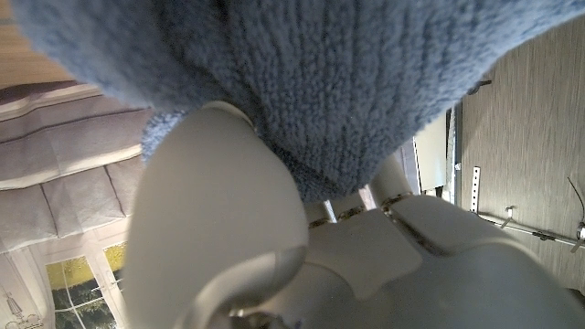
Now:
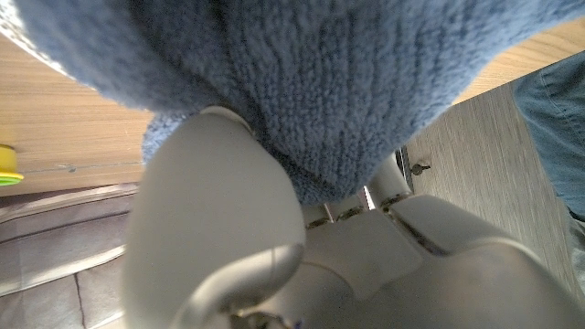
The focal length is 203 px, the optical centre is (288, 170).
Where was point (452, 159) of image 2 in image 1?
[526, 68]
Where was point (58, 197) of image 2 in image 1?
[72, 88]
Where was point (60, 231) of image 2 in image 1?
[81, 124]
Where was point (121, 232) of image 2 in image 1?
[139, 129]
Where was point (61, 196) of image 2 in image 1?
[76, 87]
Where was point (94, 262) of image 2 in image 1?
[120, 157]
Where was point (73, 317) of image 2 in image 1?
[112, 203]
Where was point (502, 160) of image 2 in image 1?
out of view
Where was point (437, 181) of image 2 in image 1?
[497, 99]
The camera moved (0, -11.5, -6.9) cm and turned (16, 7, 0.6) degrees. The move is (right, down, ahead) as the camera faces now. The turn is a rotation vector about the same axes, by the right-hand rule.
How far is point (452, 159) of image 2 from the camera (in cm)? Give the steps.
Match in image 1: (526, 68)
Lens distortion: small, but non-square pixels can throw off triangulation
Estimated depth ≈ 153.5 cm
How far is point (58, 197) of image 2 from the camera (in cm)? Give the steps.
Match in image 1: (72, 88)
Lens distortion: small, but non-square pixels can throw off triangulation
Estimated depth ≈ 56.6 cm
